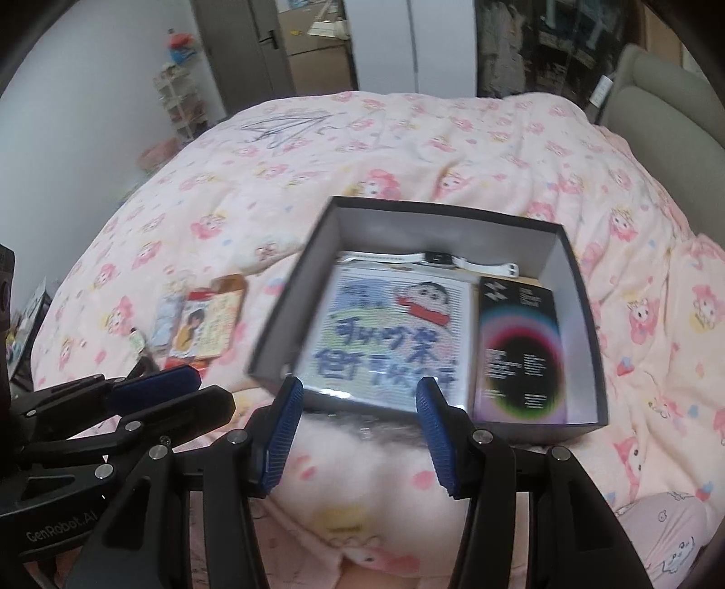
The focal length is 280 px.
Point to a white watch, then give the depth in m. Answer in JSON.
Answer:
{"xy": [435, 258], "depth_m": 0.349}

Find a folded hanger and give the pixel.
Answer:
(280, 127)

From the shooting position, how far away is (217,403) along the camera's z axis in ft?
0.342

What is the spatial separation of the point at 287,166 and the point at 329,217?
0.401 m

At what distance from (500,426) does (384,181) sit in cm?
40.5

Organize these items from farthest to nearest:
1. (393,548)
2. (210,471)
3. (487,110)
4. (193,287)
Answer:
(487,110)
(193,287)
(393,548)
(210,471)

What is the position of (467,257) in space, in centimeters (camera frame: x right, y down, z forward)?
(14.4, -6.9, 34.6)

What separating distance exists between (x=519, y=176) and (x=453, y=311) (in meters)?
0.349

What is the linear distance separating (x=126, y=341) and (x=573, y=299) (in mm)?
654

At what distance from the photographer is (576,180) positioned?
414mm

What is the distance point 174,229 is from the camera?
48.9 cm

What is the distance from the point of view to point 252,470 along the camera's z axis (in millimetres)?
65

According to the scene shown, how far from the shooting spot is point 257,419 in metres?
0.086

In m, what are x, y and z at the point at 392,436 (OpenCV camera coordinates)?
(0.029, 0.109, 0.222)

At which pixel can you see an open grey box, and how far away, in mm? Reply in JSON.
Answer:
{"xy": [584, 313], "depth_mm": 207}

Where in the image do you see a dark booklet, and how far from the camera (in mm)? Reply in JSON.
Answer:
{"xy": [521, 344], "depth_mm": 255}

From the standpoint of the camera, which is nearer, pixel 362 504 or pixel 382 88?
pixel 362 504

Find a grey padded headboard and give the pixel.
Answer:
(670, 118)

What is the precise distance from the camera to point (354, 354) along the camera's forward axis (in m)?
0.276

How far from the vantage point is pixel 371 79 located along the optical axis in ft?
4.501

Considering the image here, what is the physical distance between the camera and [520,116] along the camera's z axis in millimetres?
662

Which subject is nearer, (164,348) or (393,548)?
(393,548)
